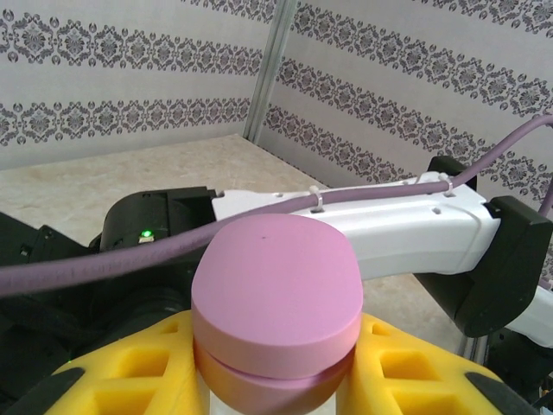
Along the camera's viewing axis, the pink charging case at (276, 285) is 7 cm out.
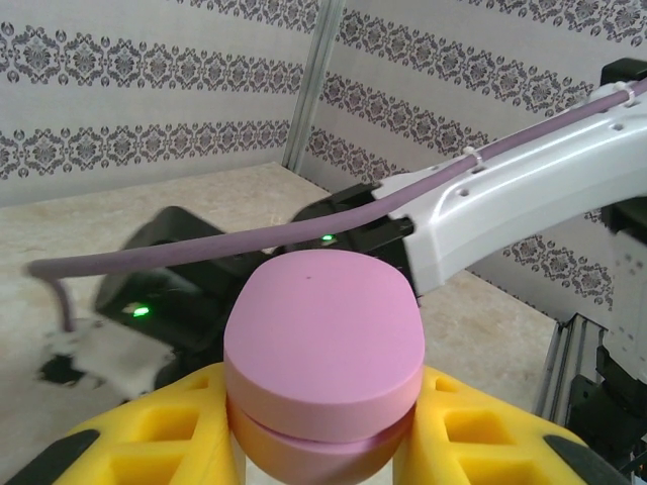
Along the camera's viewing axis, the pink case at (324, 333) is 7 cm out.
